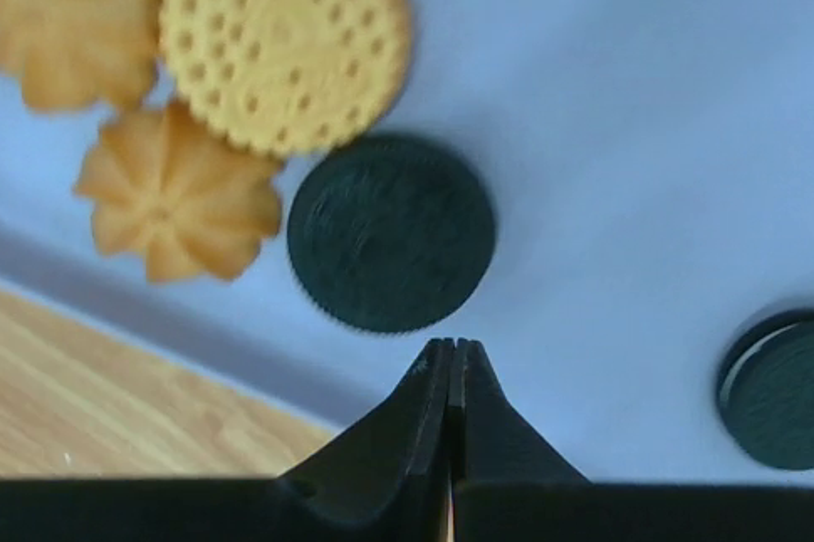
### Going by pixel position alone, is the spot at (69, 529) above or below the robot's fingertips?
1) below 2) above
1

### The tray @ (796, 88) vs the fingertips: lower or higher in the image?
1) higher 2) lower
1

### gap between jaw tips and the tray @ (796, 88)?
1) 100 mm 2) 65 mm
1

